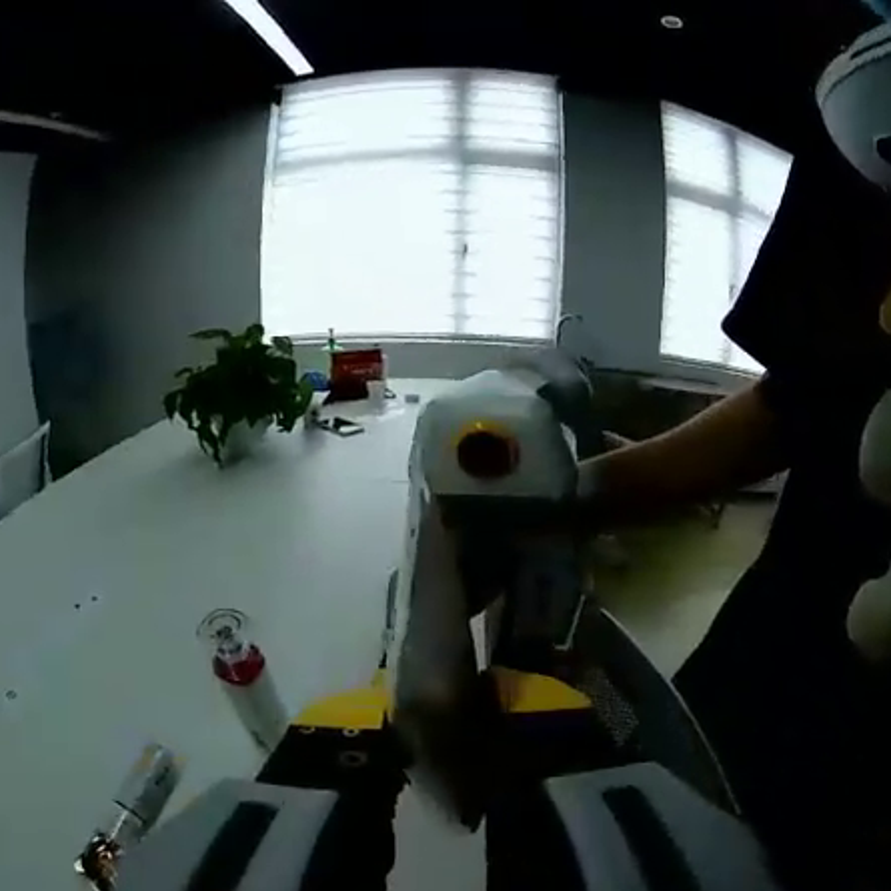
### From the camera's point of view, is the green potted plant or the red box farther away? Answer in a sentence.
It would be the red box.

